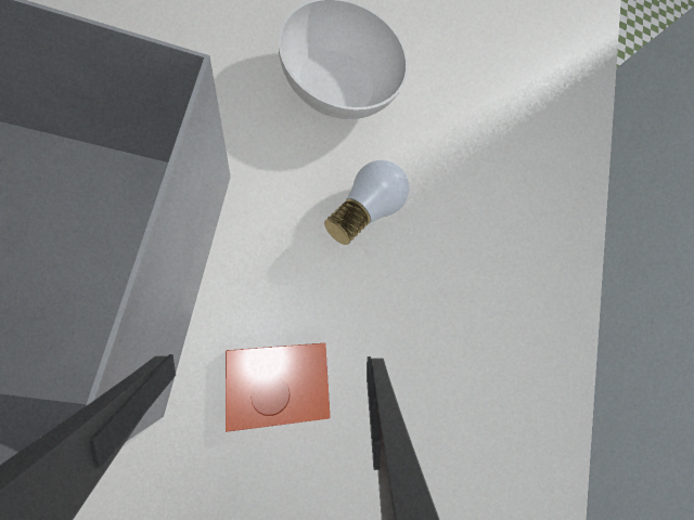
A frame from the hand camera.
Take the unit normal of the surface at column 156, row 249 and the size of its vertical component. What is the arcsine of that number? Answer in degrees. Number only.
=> 0
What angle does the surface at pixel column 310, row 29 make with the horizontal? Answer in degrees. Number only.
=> 58
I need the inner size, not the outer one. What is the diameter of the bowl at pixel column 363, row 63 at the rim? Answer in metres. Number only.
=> 0.104
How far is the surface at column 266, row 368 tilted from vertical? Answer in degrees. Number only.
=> 90
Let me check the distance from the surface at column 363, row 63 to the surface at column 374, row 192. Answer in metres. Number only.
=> 0.149
